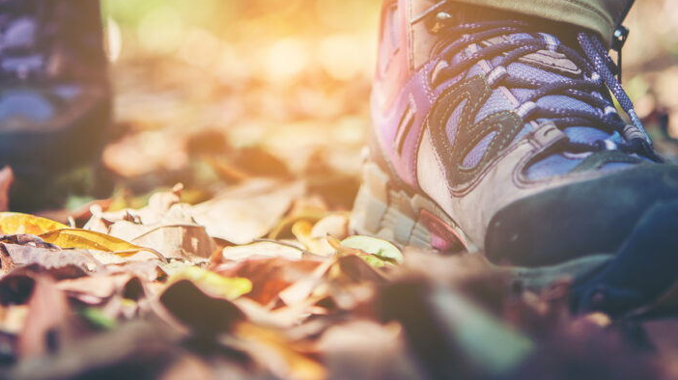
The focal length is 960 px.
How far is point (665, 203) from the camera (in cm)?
32.1
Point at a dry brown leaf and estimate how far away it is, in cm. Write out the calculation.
Location: (246, 210)
Edge pixels: (202, 225), (301, 191)
Size in the image = √((301 − 202)² + (225 − 191)²) = 105 px
True size ≈ 5.1 cm
Distance = focal length × true size / size in the image = 960 × 5.1 / 105 = 46.6 cm
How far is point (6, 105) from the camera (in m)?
0.52
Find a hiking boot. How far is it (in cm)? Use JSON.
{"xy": [21, 28], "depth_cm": 54.6}
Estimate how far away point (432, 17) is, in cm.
42.0
